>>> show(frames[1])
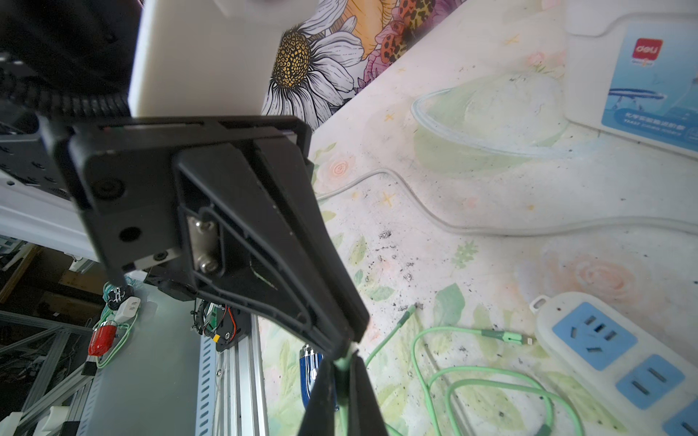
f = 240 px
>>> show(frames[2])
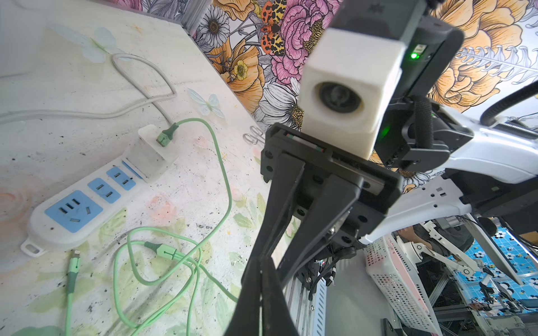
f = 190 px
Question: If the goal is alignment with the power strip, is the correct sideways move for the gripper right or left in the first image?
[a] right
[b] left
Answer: a

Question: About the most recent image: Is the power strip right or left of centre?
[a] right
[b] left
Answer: b

